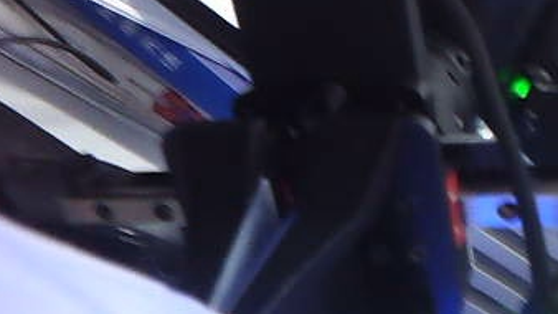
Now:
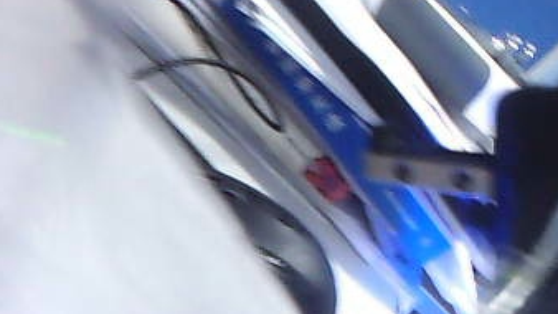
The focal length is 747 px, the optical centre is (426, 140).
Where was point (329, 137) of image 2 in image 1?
[169, 75]
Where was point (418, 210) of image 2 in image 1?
hidden
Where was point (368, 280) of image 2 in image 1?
hidden
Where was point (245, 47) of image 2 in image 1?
out of view
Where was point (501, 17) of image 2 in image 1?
out of view
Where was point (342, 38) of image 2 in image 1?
out of view
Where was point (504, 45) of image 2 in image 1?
out of view
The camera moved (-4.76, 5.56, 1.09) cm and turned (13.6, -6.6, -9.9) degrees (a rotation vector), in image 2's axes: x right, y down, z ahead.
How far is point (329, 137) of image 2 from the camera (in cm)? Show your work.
In image 1: (169, 75)
Lens distortion: small
Without the rotation = (169, 75) rotated by (-13.6, 6.6, 9.9) degrees = (261, 217)
Shift in y = 217 - 137 = 80 px
Pixels from centre = 217 - 140 = 77 px
Depth = (focal length * move down - pixels from centre * move ahead) / shift = (747 * 5.56 - 77 * 1.09) / 80 = (4153.32 - 83.93) / 80 = 4069.39 / 80 = 50.9 cm
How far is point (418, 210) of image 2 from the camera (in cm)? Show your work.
In image 1: hidden, so can't triangulate
Depth by eye ≈ 51.5 cm
